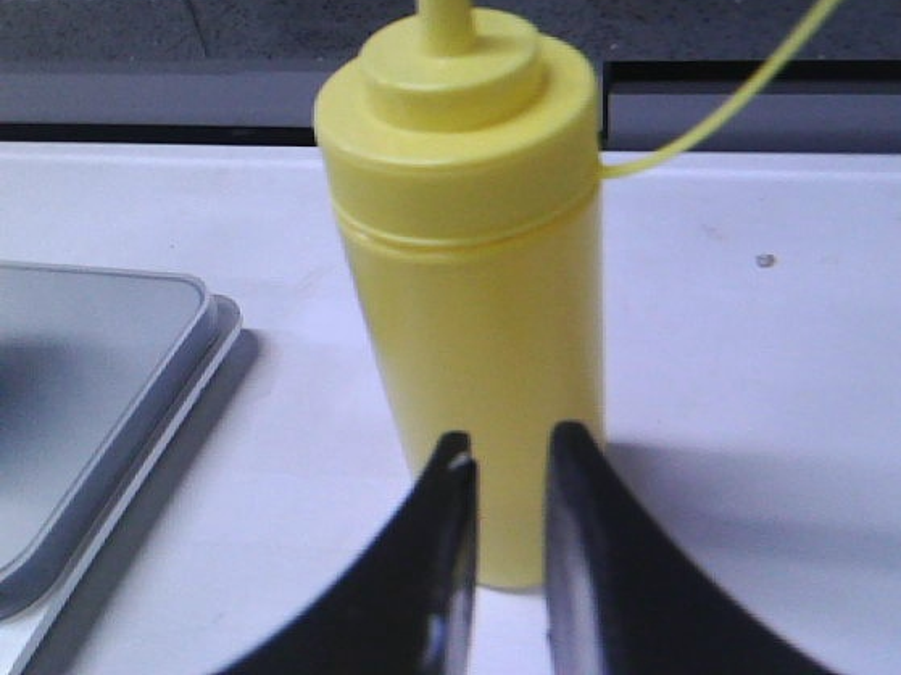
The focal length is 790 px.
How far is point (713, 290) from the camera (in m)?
0.35
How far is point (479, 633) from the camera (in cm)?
24.7
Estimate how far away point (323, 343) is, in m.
0.35
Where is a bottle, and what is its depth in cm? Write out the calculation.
Pixel: (456, 131)
Opposite edges: (346, 250), (597, 239)
Span in pixels = sqrt((597 - 346)^2 + (250 - 239)^2) = 251 px
Physical span: about 5.1 cm
Distance from the camera = focal length * physical span / span in pixels = 790 * 5.1 / 251 = 16.1 cm
